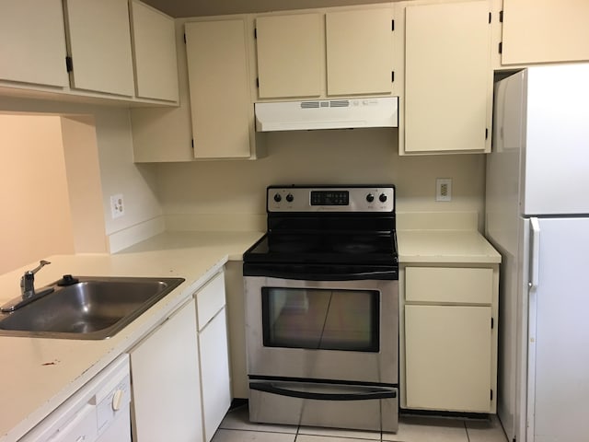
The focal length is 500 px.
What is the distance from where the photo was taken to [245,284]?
7.78 feet

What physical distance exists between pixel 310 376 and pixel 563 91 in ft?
5.30

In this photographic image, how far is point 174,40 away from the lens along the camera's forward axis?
8.43 feet

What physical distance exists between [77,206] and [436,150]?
5.80ft

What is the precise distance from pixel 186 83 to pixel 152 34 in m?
0.31

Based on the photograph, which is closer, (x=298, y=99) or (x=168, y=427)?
(x=168, y=427)

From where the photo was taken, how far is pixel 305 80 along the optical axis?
248 centimetres

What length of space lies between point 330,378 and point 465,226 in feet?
3.67

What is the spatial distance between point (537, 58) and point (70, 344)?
222cm

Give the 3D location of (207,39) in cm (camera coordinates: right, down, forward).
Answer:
(-44, -91, 254)

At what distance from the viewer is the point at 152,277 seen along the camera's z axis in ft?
6.64

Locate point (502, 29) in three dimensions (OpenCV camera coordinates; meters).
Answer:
(0.95, -0.88, 2.30)

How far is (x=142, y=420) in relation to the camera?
1.56m

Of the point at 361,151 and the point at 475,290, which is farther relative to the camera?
the point at 361,151

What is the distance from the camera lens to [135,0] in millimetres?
2246

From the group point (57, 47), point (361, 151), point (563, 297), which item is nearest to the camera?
point (57, 47)

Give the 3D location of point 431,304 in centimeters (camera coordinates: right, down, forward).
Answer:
(63, 38, 232)

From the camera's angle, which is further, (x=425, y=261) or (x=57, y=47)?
(x=425, y=261)

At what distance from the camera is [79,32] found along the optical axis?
1.82 metres

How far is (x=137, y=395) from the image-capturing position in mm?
1541

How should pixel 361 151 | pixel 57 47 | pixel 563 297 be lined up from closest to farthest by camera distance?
pixel 57 47 < pixel 563 297 < pixel 361 151

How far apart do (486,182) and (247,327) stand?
4.82 ft

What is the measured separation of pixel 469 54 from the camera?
235 cm
